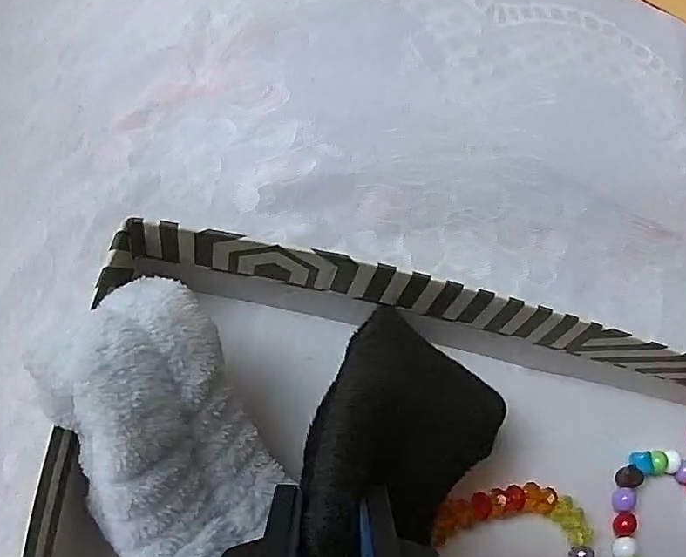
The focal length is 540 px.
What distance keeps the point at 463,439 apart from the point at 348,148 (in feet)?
0.38

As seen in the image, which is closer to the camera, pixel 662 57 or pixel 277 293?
pixel 277 293

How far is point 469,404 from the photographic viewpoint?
14.6cm

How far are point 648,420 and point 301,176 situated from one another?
16.7 cm

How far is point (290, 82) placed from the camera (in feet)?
0.66

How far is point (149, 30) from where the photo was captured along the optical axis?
0.20 metres

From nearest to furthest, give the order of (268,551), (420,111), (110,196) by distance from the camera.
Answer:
(268,551) < (110,196) < (420,111)

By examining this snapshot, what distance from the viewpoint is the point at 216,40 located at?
0.20m

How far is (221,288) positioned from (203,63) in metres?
0.10

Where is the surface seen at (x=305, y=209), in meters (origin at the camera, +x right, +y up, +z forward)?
(-0.013, 0.025, 0.192)

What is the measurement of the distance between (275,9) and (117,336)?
0.16 metres

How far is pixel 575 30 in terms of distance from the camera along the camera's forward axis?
0.22m

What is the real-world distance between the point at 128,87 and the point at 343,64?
0.09m

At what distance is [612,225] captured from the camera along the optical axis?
211 mm

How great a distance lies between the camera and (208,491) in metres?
0.11

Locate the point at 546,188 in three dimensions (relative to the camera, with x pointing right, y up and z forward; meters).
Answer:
(0.083, 0.039, 0.208)

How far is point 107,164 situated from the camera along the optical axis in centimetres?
18.4

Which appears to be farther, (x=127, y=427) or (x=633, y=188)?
(x=633, y=188)

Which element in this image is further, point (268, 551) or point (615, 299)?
point (615, 299)

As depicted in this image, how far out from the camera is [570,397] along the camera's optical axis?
18.2 cm

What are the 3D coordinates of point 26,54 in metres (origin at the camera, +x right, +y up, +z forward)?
(-0.136, 0.104, 0.191)

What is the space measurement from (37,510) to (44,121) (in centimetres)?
15.2

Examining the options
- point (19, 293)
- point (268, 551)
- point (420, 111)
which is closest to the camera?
point (268, 551)
